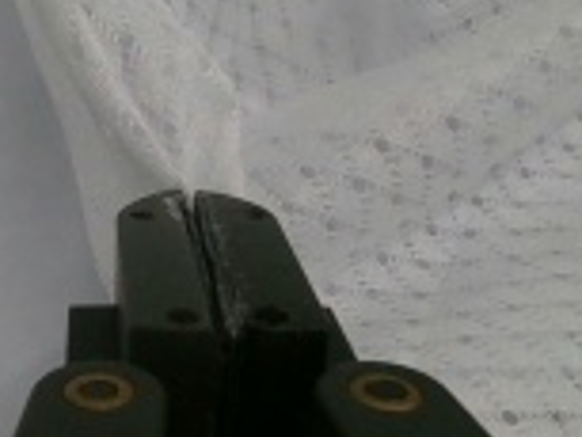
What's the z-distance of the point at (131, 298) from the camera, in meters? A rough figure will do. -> 0.09
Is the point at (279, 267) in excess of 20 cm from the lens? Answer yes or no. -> No
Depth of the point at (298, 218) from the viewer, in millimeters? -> 165
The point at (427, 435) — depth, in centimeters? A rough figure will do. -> 7
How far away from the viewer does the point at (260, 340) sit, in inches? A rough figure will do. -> 3
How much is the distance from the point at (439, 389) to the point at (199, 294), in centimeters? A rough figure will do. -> 3
